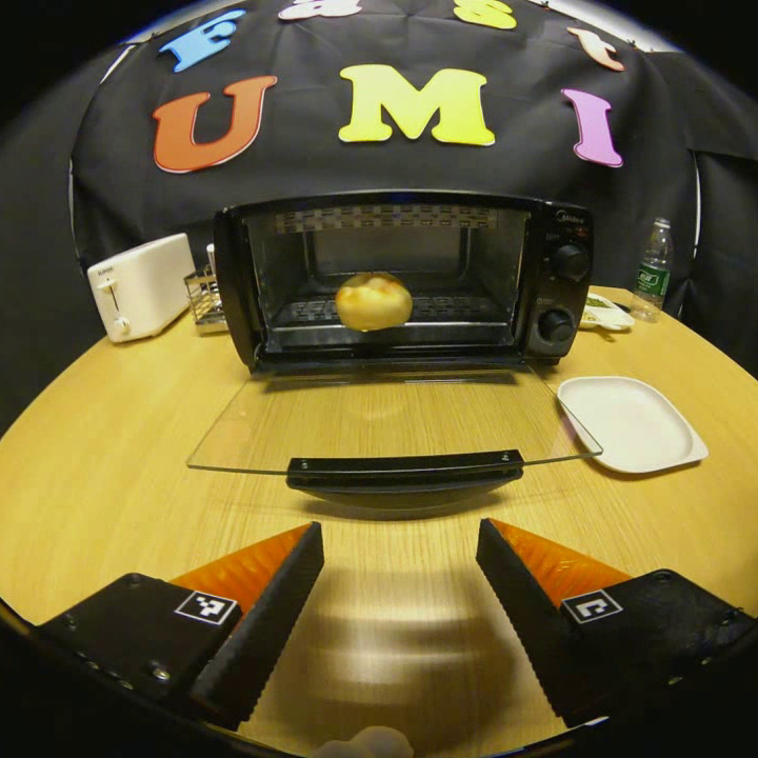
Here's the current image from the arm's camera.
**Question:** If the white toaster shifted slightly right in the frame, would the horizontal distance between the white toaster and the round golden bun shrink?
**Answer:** Yes

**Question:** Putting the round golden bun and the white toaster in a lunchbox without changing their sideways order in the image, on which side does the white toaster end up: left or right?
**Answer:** Left

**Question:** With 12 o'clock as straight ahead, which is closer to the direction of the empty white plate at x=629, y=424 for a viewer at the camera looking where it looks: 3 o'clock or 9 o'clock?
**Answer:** 3 o'clock

